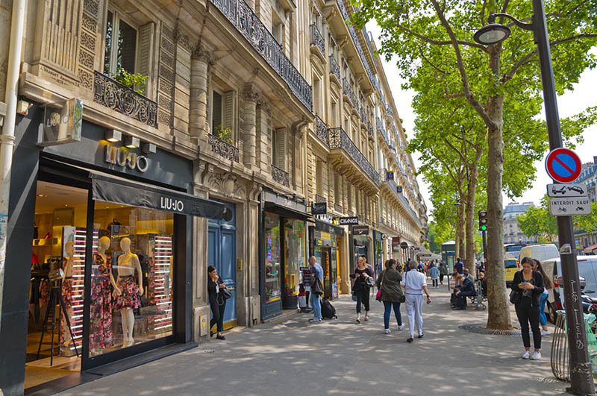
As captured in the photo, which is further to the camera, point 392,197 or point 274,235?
point 392,197

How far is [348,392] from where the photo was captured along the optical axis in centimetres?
540

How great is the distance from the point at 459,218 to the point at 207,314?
27548mm

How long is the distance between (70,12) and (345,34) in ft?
61.3

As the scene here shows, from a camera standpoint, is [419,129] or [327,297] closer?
[327,297]

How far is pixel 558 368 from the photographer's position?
5.99 metres

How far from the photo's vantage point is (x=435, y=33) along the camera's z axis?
12039 mm

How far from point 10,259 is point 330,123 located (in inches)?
658

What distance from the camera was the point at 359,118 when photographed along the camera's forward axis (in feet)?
86.3

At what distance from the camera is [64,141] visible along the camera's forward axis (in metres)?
5.40

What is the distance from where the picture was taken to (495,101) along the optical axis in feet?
35.3

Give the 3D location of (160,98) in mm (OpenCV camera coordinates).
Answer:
(-2716, -1958, 8336)

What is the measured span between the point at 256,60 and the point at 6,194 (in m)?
7.32

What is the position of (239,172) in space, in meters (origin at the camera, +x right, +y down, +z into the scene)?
(-1.48, -0.63, 10.54)

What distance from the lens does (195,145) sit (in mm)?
9023

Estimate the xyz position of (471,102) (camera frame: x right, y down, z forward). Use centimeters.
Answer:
(414, -229, 1012)

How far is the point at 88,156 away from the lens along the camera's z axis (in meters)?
6.32

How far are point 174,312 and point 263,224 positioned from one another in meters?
4.23

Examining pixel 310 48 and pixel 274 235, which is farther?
pixel 310 48

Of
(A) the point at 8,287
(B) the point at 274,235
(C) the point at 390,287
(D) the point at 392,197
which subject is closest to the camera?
(A) the point at 8,287

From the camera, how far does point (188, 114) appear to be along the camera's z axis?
917 centimetres

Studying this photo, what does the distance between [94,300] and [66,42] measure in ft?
13.0

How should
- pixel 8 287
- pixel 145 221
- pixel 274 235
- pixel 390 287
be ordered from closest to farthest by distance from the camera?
pixel 8 287
pixel 145 221
pixel 390 287
pixel 274 235
